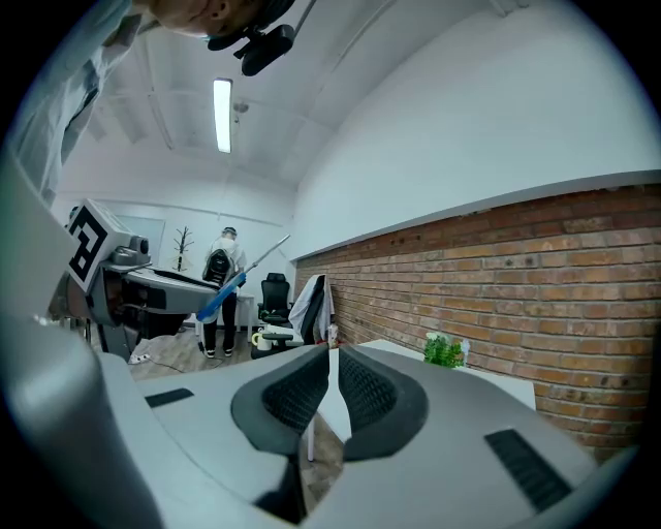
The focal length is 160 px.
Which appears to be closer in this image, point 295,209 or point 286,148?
point 286,148

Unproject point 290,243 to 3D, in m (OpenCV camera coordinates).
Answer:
(-0.895, -0.469, 3.295)

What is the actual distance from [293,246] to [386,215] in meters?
2.350

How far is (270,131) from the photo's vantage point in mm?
2022

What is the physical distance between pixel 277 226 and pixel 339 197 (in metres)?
2.226

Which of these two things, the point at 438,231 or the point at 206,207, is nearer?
the point at 438,231

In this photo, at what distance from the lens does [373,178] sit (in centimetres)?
105.1

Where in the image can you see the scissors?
(232,281)

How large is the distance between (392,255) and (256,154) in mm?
3258

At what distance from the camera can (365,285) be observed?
1.236 meters

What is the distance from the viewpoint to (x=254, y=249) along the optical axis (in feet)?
10.022

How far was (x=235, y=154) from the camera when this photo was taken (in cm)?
249.8

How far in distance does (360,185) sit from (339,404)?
1.358m

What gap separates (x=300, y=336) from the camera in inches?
59.12

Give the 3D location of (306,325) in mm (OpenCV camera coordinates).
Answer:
(-246, 583, 1417)

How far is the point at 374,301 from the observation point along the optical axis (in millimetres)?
1113

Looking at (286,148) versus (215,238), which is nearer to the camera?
(286,148)

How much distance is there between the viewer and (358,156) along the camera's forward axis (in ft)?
4.113
